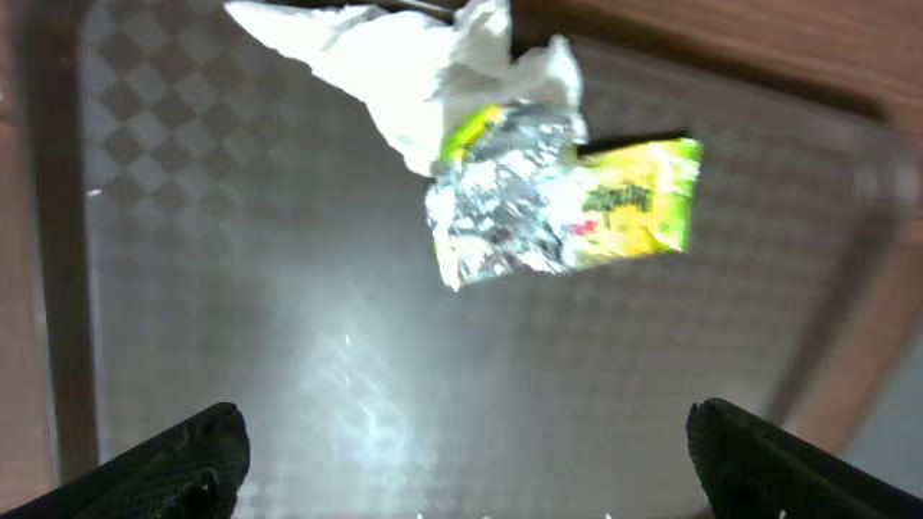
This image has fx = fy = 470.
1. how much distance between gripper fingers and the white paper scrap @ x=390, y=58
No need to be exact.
I'd put it at 5 inches.
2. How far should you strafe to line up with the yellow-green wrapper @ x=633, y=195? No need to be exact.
Roughly 3 inches right.
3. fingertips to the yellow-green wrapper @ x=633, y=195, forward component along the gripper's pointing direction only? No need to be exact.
Looks like 6 inches.
